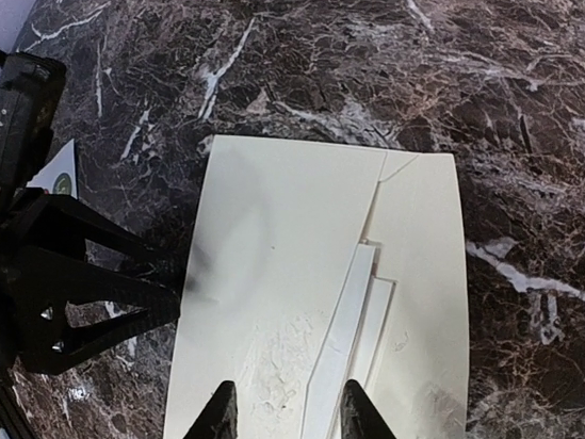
Let me know the depth of the envelope at (265, 274). Answer in a sentence. The distance between the lens and the envelope at (265, 274) is 0.173 meters.
How far into the scene is the white letter at (345, 326), counting from the camera? Answer in a sentence. The camera sees the white letter at (345, 326) at a depth of 0.153 meters.
Is the surface at (312, 27) more than 0.072 meters from where the picture was taken? Yes
From where this photo was taken, how far away is the surface at (217, 395)? Answer in a sentence. The depth at the surface at (217, 395) is 0.084 meters.
How far is the white letter at (345, 326) to the envelope at (265, 274)? Answer in a sentence. From the white letter at (345, 326) to the envelope at (265, 274) it is 0.046 meters.
Work out how far the surface at (442, 5) is from the camera's viewpoint. Answer in a sentence. The surface at (442, 5) is at a depth of 0.151 meters.
In the actual world, the surface at (312, 27) is how far from the surface at (217, 395)? Answer in a sentence. In the real scene, the surface at (312, 27) and the surface at (217, 395) are separated by 0.180 meters, point to point.
